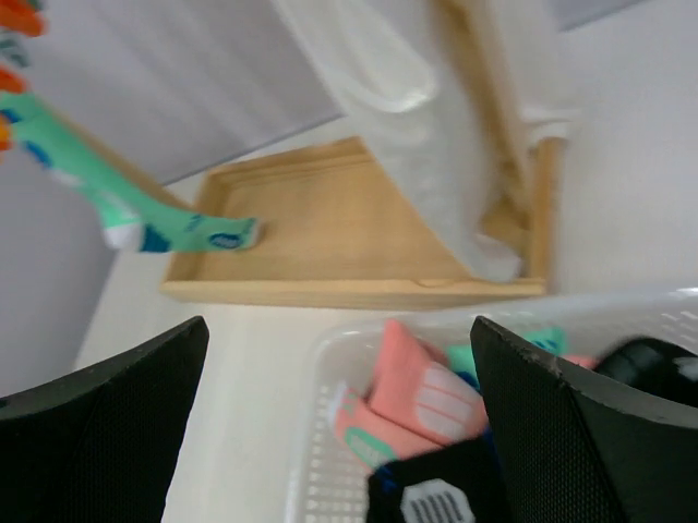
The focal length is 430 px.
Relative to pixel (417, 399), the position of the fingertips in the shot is higher.
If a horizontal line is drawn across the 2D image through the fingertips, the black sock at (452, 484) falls below it.
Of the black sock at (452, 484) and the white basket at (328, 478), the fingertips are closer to the black sock.
